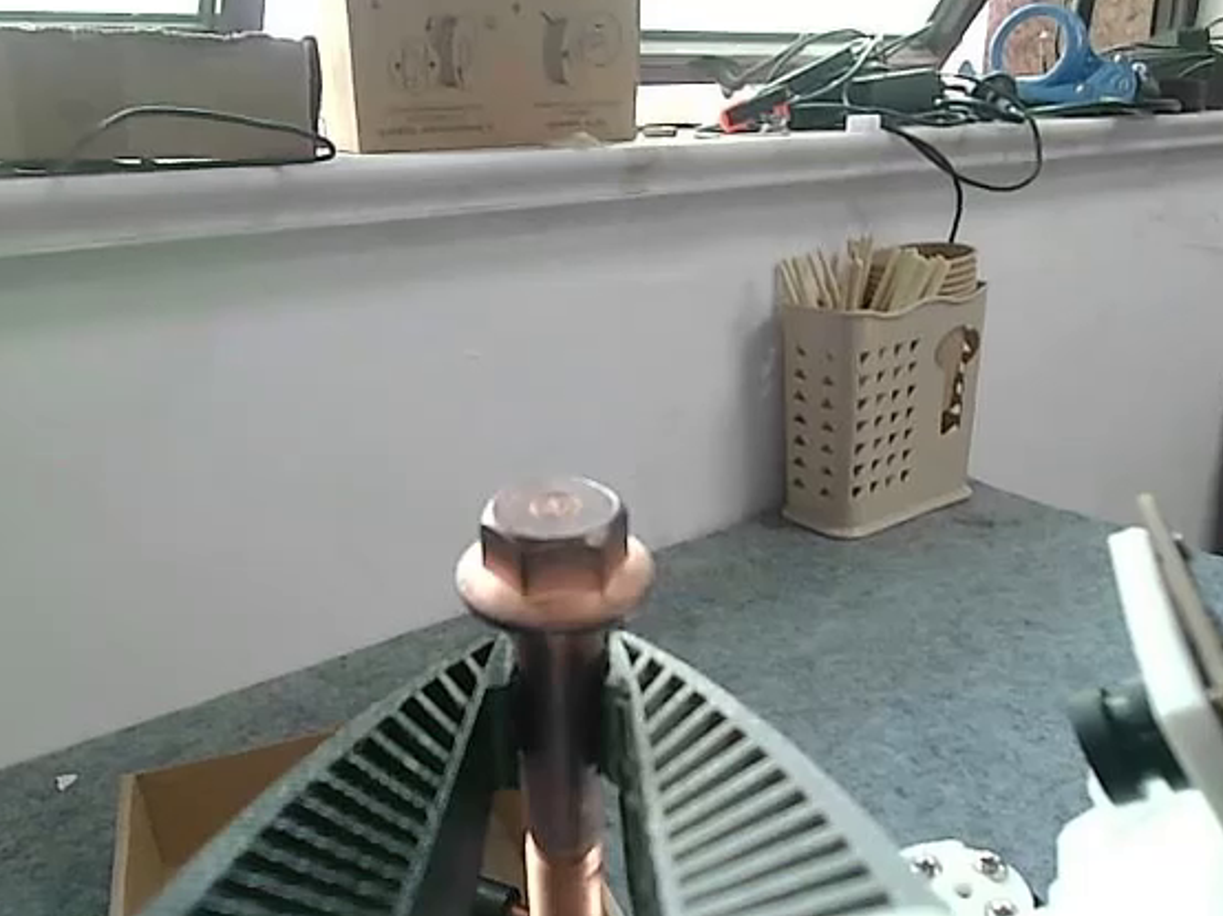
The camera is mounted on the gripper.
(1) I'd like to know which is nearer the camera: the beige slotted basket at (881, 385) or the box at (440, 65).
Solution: Pretty sure it's the box.
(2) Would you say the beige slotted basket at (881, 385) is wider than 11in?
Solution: No.
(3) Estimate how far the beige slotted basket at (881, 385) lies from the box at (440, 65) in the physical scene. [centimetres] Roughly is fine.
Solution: About 33cm, straight-line.
